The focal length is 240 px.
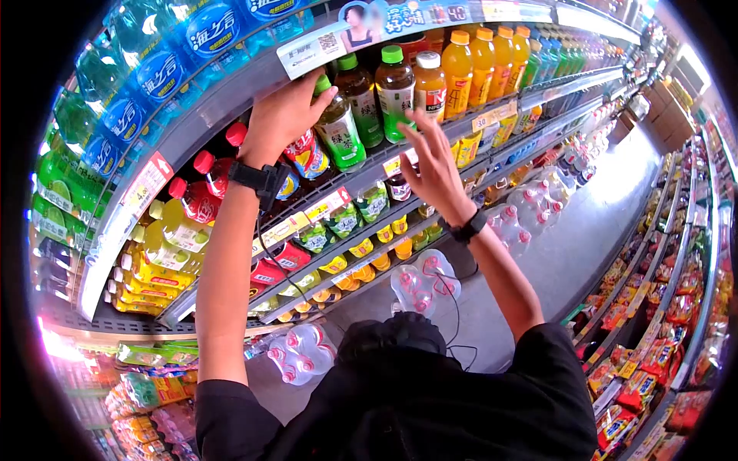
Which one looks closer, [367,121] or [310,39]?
[310,39]

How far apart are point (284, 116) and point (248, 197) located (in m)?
0.103

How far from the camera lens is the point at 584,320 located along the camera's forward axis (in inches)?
42.41

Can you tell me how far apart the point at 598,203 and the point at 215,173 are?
8.721 feet

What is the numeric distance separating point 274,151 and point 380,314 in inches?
57.13

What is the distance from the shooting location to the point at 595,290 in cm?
120.5

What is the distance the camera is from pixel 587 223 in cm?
147.6

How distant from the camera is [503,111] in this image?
0.495 m

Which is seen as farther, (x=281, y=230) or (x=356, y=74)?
(x=281, y=230)

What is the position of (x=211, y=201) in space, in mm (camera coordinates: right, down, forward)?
(-280, -56, 286)

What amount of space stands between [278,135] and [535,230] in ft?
5.075

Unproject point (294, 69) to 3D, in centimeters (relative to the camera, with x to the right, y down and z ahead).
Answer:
(-9.8, -17.0, 17.9)

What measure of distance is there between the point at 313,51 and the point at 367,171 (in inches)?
11.35

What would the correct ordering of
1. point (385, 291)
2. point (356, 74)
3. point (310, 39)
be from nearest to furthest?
point (310, 39), point (356, 74), point (385, 291)

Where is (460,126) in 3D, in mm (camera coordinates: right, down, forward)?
(156, -249, 474)

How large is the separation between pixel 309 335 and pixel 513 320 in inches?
47.62

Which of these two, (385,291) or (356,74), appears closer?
(356,74)

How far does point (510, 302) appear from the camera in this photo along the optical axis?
343 mm

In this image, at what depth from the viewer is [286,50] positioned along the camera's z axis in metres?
0.161

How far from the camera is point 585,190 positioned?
1634mm

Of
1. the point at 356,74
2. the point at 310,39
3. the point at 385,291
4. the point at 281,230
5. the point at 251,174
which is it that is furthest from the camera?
the point at 385,291

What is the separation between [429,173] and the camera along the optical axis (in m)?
0.326

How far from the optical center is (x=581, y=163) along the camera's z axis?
4.915ft
